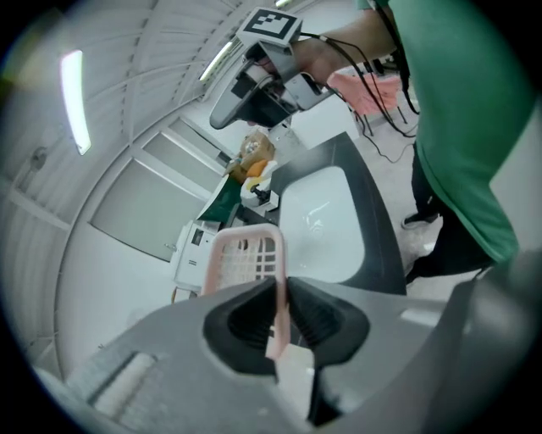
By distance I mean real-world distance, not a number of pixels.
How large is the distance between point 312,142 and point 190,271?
2.757 metres

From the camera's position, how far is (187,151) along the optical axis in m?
2.841

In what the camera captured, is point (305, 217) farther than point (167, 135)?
No

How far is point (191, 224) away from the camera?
2.045 m

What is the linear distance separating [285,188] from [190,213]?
285.8 cm

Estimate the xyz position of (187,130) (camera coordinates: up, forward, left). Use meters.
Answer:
(2.514, 2.975, 2.660)

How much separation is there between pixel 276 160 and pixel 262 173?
660 millimetres

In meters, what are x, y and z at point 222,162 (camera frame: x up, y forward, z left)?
(1.794, 3.995, 1.849)

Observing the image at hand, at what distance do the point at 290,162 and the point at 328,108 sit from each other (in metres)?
1.230

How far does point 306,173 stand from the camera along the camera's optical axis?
579 millimetres

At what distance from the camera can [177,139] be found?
2565 mm

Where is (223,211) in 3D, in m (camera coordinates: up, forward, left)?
(0.075, 2.537, 1.107)

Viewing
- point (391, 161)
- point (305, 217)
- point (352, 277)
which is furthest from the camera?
point (391, 161)

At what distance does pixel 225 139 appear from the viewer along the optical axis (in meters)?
3.875

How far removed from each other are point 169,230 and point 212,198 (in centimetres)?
113.2

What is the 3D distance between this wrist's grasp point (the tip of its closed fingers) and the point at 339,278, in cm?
28.2

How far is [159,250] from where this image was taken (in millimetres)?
1930

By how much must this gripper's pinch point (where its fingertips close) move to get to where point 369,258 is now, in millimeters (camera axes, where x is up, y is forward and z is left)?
(-58, 166, -227)

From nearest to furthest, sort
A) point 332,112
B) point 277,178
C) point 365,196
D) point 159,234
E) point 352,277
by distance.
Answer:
point 352,277, point 365,196, point 277,178, point 332,112, point 159,234

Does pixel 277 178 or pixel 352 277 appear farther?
pixel 277 178

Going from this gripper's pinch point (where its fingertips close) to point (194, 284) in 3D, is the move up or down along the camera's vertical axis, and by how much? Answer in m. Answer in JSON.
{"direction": "down", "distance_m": 1.102}

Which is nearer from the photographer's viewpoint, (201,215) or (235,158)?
(201,215)

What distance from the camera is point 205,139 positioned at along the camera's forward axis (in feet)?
11.398

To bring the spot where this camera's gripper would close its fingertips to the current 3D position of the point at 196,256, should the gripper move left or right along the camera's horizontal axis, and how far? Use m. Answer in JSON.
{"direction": "left", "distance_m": 1.399}

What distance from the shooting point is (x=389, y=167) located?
1035 millimetres

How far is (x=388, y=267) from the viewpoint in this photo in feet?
0.769

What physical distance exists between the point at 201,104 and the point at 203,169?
2.721 m
